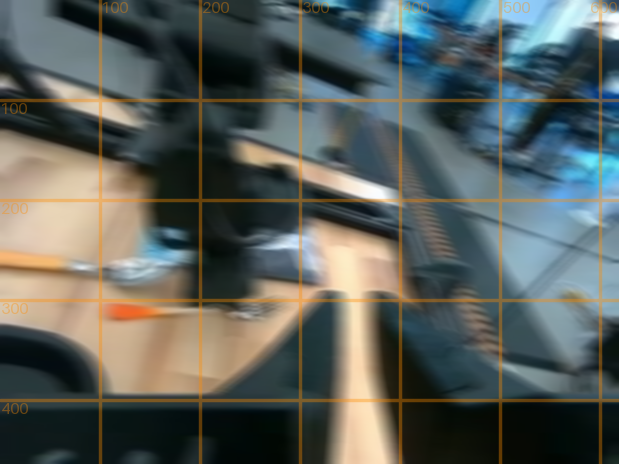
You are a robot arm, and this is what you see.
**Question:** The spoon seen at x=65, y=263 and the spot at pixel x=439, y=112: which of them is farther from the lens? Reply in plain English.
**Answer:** Measured from the camera, the farther of the spoon seen at x=65, y=263 and the spot at pixel x=439, y=112 is the spot at pixel x=439, y=112.

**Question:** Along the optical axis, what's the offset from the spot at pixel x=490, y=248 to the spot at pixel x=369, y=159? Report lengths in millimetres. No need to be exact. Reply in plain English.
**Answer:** Along the optical axis, the spot at pixel x=369, y=159 is offset behind the spot at pixel x=490, y=248 by 467 mm.

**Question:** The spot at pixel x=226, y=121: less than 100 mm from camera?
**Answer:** no

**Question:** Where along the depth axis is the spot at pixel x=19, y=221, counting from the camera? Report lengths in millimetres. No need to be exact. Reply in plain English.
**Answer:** Looking through the camera, the spot at pixel x=19, y=221 is about 439 mm away.

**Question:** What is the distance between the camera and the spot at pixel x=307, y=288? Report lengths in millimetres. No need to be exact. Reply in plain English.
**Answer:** The range from the camera to the spot at pixel x=307, y=288 is 525 mm.

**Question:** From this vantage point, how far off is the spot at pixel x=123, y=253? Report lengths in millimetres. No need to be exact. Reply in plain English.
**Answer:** The scene depth at the spot at pixel x=123, y=253 is 457 mm.

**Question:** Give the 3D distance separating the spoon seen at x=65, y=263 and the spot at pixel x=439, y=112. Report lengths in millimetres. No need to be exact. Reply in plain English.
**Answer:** The distance from the spoon seen at x=65, y=263 to the spot at pixel x=439, y=112 is 4964 mm.

